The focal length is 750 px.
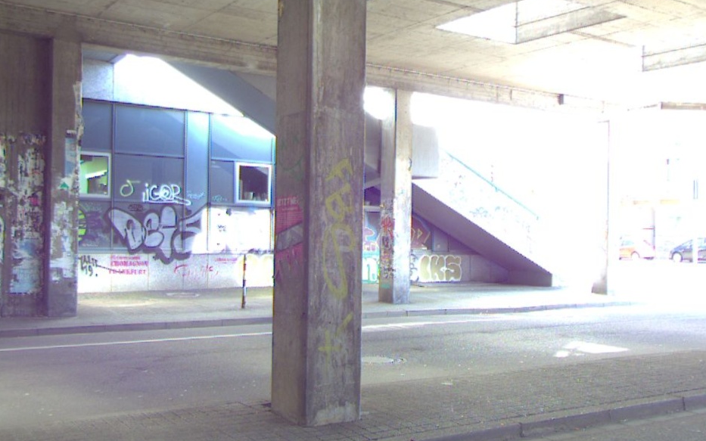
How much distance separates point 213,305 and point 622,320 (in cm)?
715

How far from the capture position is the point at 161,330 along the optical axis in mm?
10769

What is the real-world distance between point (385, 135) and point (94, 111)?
6345 mm

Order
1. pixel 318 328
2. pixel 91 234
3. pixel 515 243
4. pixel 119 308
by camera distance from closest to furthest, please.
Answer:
pixel 318 328, pixel 119 308, pixel 91 234, pixel 515 243

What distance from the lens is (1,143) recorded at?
38.4 ft

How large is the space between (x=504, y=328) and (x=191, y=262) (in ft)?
27.7

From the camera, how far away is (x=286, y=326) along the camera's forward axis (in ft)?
17.3

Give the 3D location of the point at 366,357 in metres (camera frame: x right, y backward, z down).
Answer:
(0.15, -8.60, 1.52)

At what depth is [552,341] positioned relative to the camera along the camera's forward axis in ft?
32.8

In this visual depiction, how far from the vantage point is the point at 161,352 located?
28.6ft

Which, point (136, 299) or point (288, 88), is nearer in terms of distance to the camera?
point (288, 88)

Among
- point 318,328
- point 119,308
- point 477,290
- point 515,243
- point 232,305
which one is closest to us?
point 318,328

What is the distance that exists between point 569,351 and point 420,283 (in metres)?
9.88

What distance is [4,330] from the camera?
34.5 feet

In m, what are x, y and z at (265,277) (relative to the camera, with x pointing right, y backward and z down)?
(-0.66, -5.60, 0.42)

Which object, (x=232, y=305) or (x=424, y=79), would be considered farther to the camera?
(x=424, y=79)

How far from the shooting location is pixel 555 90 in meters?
18.9

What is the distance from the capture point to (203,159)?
17397mm

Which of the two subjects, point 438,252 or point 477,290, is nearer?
point 477,290

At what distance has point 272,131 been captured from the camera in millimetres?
5486

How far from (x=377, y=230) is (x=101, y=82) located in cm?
677

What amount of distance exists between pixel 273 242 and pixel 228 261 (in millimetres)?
12625

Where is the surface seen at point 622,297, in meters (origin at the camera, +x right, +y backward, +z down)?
(6.62, -18.85, 1.83)
